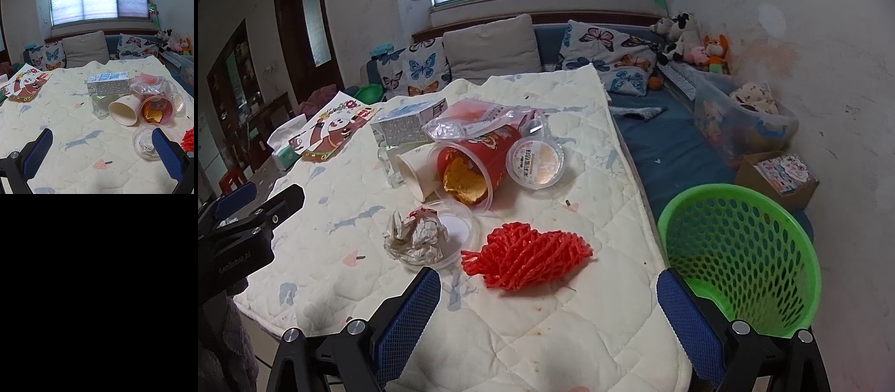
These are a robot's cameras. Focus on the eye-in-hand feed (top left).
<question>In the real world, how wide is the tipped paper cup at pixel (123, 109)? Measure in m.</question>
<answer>0.071 m</answer>
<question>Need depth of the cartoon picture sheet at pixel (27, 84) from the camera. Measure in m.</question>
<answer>0.502 m</answer>
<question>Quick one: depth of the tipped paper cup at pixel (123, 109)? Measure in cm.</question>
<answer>29.0 cm</answer>
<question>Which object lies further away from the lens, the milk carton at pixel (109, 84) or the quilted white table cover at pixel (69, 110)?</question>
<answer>the quilted white table cover</answer>
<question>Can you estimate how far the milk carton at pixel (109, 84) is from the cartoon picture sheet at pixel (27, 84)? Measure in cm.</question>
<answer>42.1 cm</answer>
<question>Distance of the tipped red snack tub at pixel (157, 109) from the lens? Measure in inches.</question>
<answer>11.5 in</answer>
